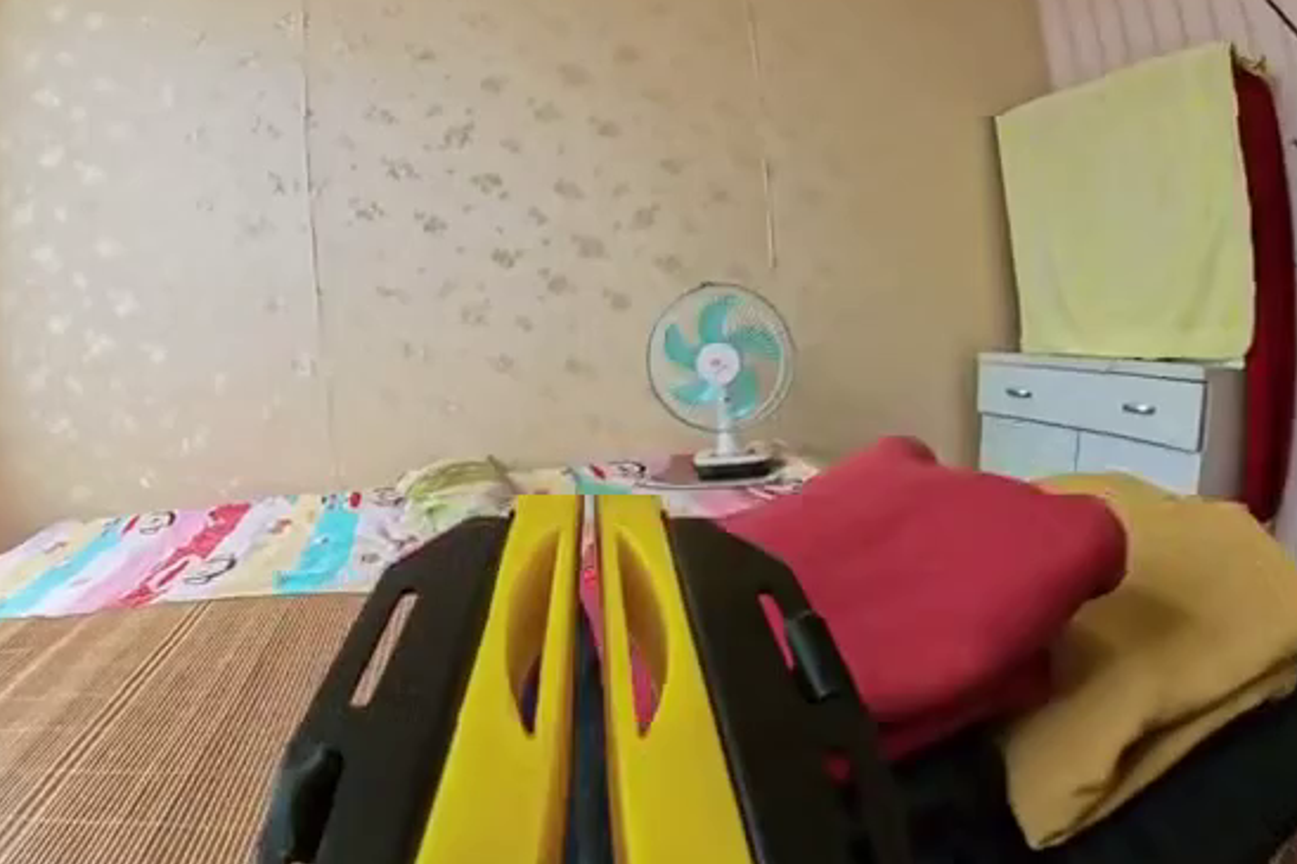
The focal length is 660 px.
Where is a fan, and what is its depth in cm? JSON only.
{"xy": [720, 356], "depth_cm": 175.5}
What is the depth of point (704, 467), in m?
1.863
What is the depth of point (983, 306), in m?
2.157
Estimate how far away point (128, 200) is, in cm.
172.2
